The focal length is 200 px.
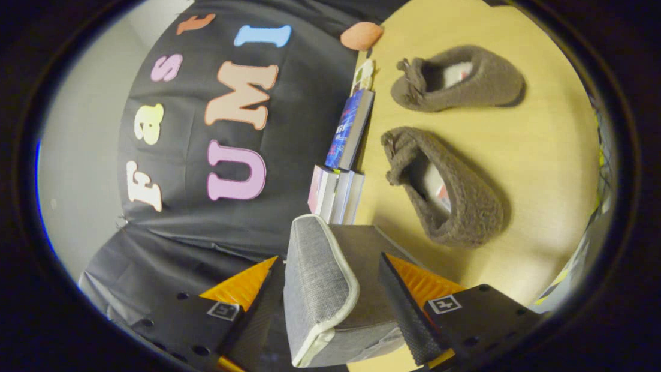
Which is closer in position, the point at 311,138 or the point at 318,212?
the point at 318,212

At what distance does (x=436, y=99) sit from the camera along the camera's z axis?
7.55 inches

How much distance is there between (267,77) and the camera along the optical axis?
2.432ft

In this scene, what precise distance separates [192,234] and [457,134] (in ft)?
3.839

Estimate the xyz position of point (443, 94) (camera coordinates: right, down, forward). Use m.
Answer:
(0.130, -0.120, 0.175)

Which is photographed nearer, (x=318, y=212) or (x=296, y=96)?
(x=318, y=212)

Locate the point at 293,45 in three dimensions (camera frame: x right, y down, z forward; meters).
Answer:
(-0.184, -0.784, 0.713)

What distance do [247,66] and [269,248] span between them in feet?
3.483

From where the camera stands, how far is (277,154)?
0.860 meters

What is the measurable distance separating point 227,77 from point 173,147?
466mm

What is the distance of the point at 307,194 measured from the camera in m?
0.946

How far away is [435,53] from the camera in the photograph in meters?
0.238

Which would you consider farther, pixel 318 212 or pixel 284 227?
pixel 284 227

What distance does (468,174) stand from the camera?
0.127 meters

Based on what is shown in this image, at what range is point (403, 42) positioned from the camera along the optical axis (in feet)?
1.118

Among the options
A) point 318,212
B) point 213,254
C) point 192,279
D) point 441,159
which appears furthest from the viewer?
point 213,254

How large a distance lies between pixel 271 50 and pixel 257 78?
19.3cm

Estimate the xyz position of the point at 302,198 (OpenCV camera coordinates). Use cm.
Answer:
(-13.4, 6.9, 94.5)

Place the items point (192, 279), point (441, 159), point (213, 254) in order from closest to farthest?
point (441, 159), point (192, 279), point (213, 254)

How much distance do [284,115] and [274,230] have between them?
0.643 metres

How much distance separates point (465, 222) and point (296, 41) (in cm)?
106.6

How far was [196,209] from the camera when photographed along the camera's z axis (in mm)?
822

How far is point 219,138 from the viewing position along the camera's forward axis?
0.772m
